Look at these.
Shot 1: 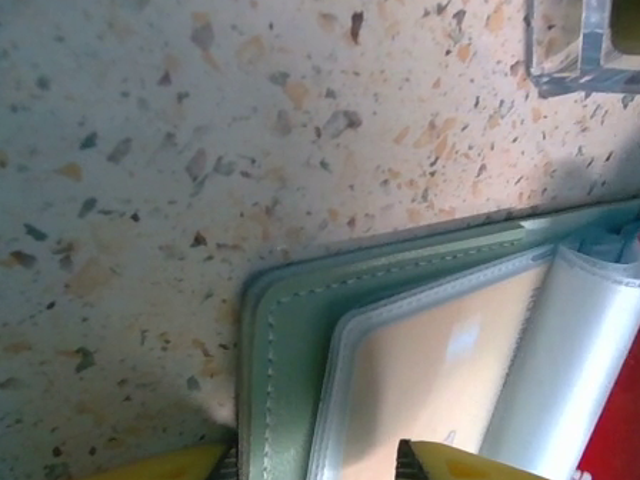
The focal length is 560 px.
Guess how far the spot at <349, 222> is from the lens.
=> 8.3 centimetres
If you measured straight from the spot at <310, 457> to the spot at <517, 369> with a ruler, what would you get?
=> 5.4 centimetres
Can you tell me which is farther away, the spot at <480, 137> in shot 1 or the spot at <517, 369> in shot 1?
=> the spot at <517, 369> in shot 1
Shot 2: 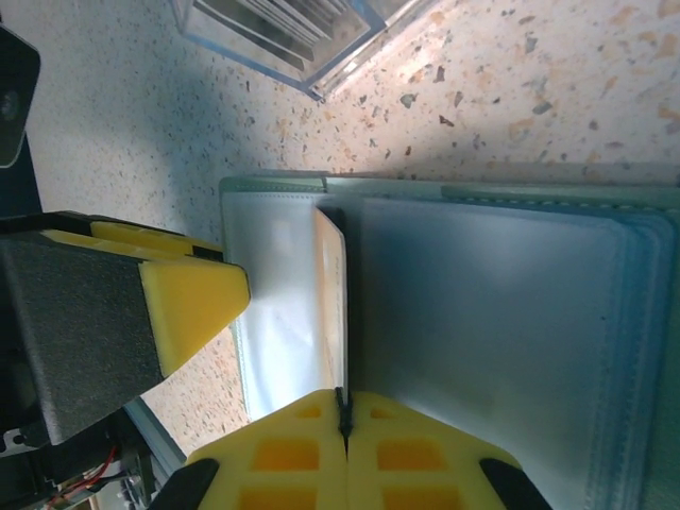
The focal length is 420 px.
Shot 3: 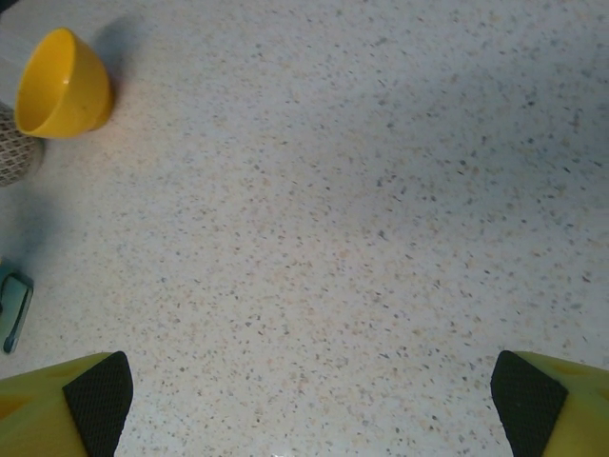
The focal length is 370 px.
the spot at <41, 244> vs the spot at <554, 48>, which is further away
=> the spot at <41, 244>
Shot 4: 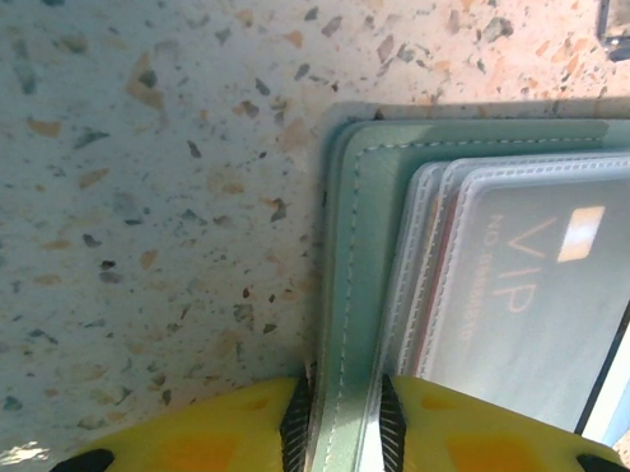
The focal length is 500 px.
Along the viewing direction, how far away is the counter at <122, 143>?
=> 6.0 centimetres
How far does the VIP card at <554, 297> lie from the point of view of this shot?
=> 10.5 centimetres
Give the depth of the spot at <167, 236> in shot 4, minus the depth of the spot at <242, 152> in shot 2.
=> -8.9 centimetres
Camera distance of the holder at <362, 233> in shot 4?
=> 7.9 centimetres
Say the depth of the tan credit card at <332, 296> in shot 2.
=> 11.3 centimetres
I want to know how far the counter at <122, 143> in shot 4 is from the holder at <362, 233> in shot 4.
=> 3.8 centimetres
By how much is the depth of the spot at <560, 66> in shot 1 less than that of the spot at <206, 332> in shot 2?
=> 4.3 centimetres
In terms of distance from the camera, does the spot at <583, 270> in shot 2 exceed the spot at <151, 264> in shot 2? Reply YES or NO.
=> NO
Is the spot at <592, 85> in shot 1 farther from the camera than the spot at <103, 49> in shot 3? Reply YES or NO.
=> NO
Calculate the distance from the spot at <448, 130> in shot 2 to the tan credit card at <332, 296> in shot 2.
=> 5.1 centimetres
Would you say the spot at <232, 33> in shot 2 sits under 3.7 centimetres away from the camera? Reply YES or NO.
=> NO
